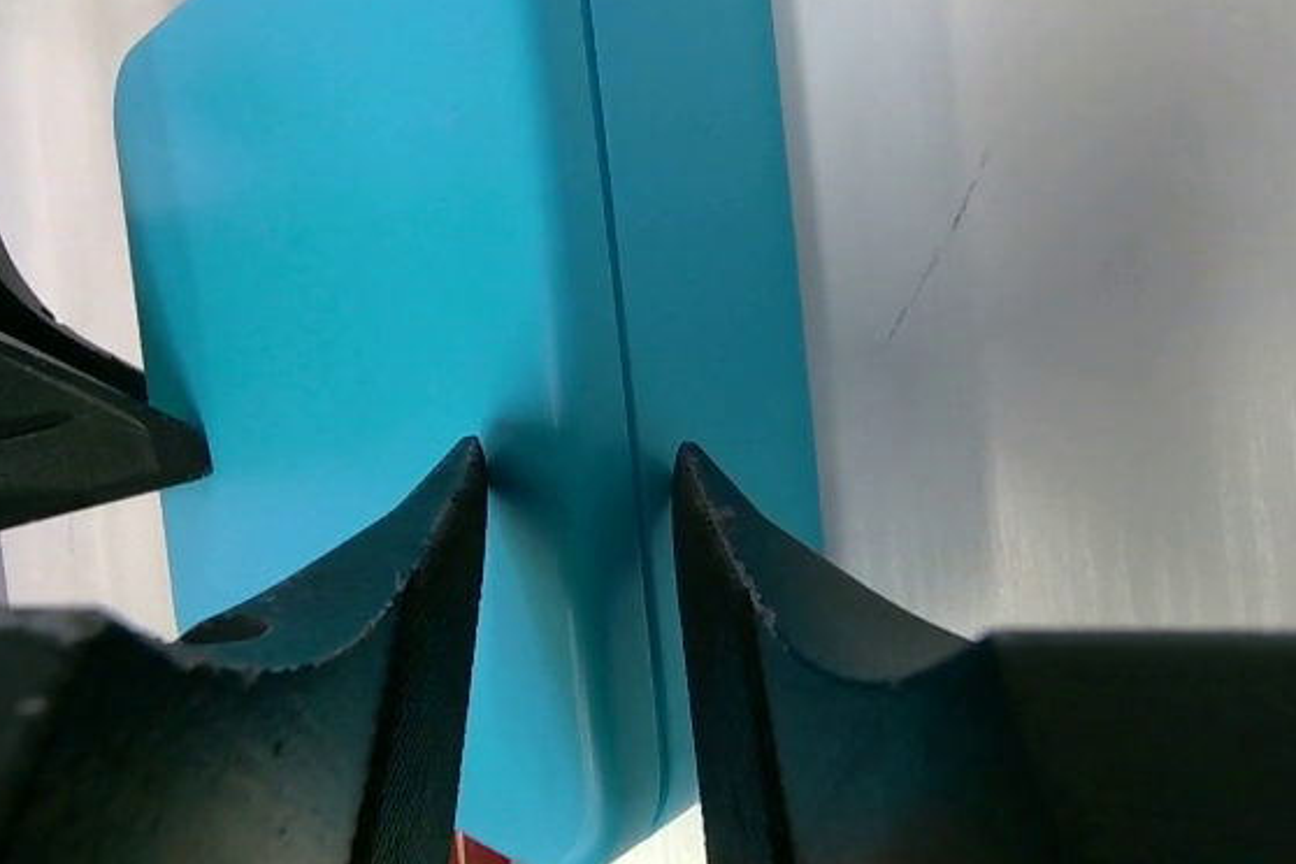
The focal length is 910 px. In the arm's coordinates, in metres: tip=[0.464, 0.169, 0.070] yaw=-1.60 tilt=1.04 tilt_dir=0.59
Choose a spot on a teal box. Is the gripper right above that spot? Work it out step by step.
Teal box: pixel (451, 147)
Where the gripper would land: (580, 471)
Gap right in the image ≈ -0.021 m
Gap up in the image ≈ 0.053 m
Image right, in the arm's axes = (cos(yaw), sin(yaw)) = (cos(-1.60), sin(-1.60)) = (-0.029, -1.000)
Image up, in the arm's axes = (-sin(yaw), cos(yaw)) = (1.000, -0.029)
Move = gap right × image right + gap up × image up = -0.021 × (-0.029, -1.000) + 0.053 × (1.000, -0.029) = (0.054, 0.019) m
New position = tip + move = (0.464, 0.169) + (0.054, 0.019) = (0.518, 0.188) m
Distance to move = √(0.054² + 0.019²) = 0.057 m
Lined up (within 0.02 m)? 0.057 ≥ 0.02, so no
